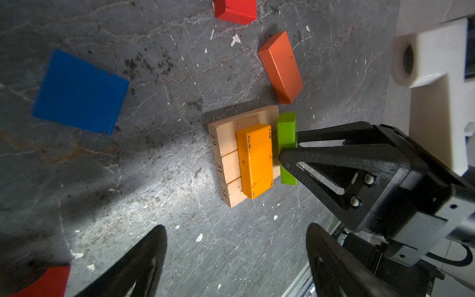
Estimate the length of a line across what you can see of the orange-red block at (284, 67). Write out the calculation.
Actual span ~ 3.3 cm
Edge pixels: (267, 74), (296, 63)
Span in pixels = sqrt((296 - 267)**2 + (74 - 63)**2) = 31 px
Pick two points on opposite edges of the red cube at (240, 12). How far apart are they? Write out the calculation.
Actual span ~ 3.2 cm
Edge pixels: (215, 12), (256, 12)
Span in pixels = 256 - 215 = 41 px
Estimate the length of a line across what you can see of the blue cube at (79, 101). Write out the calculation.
Actual span ~ 2.9 cm
Edge pixels: (71, 125), (92, 64)
Span in pixels = sqrt((92 - 71)**2 + (125 - 64)**2) = 65 px
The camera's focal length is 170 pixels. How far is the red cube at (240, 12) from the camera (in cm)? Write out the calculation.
Depth = focal length * actual span / span in pixels = 170 * 3.2 / 41 = 13.3 cm
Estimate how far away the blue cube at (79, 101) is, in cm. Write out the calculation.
Depth = focal length * actual span / span in pixels = 170 * 2.9 / 65 = 7.6 cm
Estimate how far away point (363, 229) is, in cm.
13.1
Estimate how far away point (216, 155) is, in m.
0.142
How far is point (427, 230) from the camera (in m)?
0.100
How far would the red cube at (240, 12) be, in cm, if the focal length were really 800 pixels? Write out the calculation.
Depth = focal length * actual span / span in pixels = 800 * 3.2 / 41 = 62.4 cm
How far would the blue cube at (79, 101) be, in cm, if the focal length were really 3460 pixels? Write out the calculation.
Depth = focal length * actual span / span in pixels = 3460 * 2.9 / 65 = 154.4 cm
